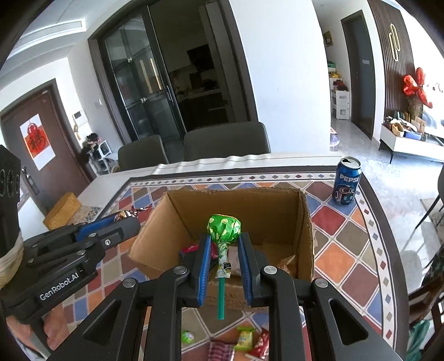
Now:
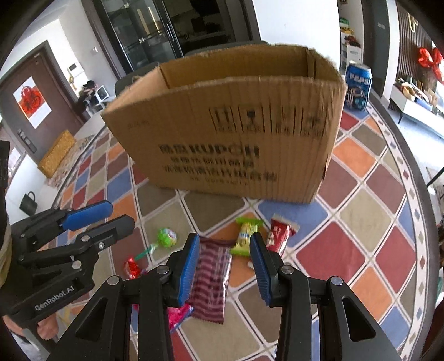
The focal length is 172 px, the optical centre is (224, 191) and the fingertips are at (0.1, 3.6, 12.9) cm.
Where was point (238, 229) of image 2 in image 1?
[238, 334]
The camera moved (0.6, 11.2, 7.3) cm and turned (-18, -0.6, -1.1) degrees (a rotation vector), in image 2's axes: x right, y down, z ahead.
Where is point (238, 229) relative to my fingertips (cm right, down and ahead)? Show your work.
Same point in image 1: (238, 334)
Lens distortion: too large to triangulate
Depth ≈ 19.9 cm
Right of the camera = (x - centre x) × depth / focal length = (238 - 224) × 19.9 / 172 = 1.6 cm
Down from the camera = (y - centre y) × depth / focal length = (229 - 191) × 19.9 / 172 = 4.4 cm
Offset = (right, down, depth) - fingertips = (1.6, 4.4, 19.9) - (0.1, 3.6, 12.9) = (1.5, 0.8, 7.0) cm
Would closing now pinch that exact spot? no
